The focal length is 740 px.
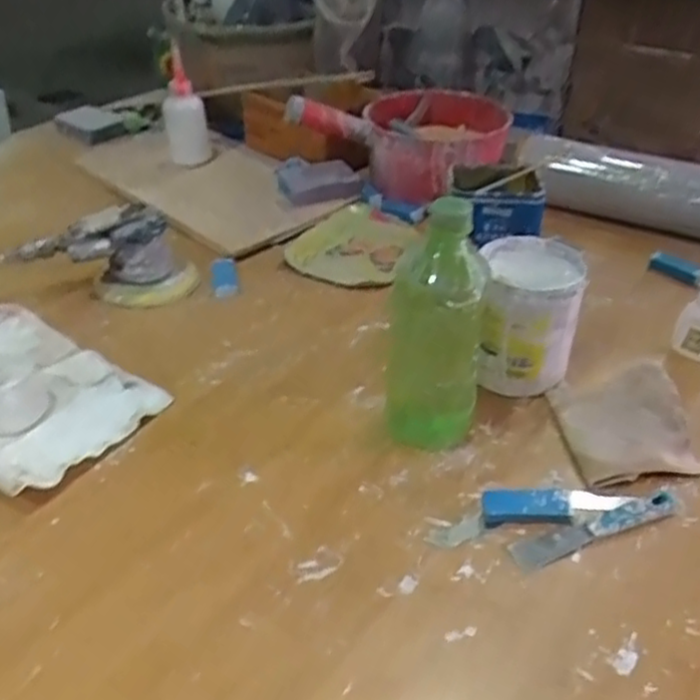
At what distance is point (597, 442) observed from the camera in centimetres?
62.1

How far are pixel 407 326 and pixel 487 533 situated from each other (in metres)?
0.170

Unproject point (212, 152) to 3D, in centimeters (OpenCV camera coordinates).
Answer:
(-20.3, -29.3, 109.3)

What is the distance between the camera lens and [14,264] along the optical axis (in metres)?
0.769

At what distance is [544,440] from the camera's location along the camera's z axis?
65.3cm

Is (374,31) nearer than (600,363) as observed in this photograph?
No

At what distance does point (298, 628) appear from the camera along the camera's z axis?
49.7 centimetres

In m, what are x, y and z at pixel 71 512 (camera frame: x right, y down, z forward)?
(-0.215, 0.125, 0.568)

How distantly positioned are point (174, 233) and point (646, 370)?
57.3cm

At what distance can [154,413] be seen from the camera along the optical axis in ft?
2.180

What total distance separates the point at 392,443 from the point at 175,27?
0.840 meters

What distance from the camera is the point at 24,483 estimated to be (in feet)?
1.885

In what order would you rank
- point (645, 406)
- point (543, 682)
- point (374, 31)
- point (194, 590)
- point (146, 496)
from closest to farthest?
1. point (543, 682)
2. point (194, 590)
3. point (146, 496)
4. point (645, 406)
5. point (374, 31)

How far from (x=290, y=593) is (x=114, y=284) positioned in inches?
17.32

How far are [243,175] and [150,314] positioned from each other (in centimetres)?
29.3

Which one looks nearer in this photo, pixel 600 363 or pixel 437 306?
pixel 437 306

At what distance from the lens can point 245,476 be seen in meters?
0.608

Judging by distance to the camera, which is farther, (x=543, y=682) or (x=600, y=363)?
(x=600, y=363)

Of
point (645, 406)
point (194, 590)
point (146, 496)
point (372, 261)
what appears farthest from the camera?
point (372, 261)

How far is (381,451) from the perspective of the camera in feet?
2.087

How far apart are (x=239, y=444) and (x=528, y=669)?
292 millimetres

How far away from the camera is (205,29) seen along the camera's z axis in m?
1.128

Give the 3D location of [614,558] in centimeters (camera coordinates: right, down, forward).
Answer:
(19.7, 15.5, 54.8)
